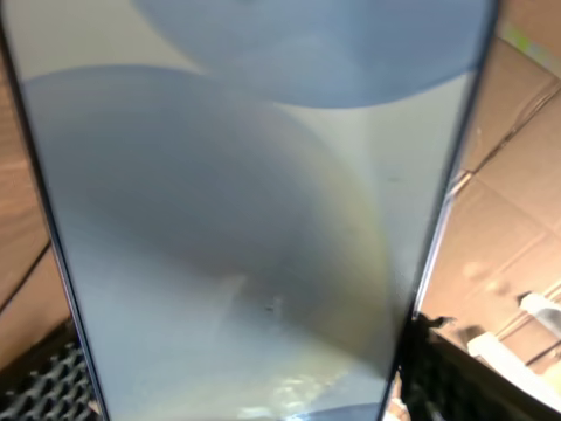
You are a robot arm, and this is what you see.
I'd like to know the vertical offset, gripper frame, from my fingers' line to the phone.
5.7 cm up
